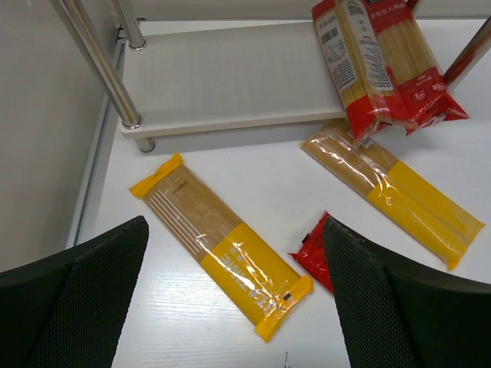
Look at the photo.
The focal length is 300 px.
Out of reach or not: with a 20 centimetres straight-line reach from the fingertips, is the red pack at (311,257) out of reach?
Answer: Yes.
Is the yellow pack at (253,275) outside the sphere of radius 16 centimetres centered on the gripper fingertips?
Answer: Yes.
